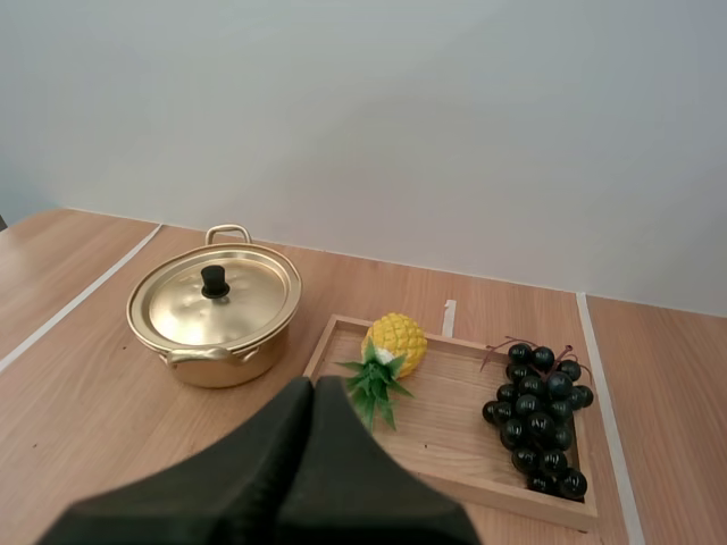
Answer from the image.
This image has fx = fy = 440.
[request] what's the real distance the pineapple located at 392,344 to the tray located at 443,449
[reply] 10.2 cm.
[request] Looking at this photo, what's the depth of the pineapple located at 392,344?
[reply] 40.9 cm.
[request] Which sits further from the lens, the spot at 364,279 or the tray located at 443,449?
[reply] The spot at 364,279.
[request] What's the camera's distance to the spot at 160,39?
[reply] 50.2 cm.
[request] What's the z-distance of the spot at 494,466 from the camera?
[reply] 37.4 cm.
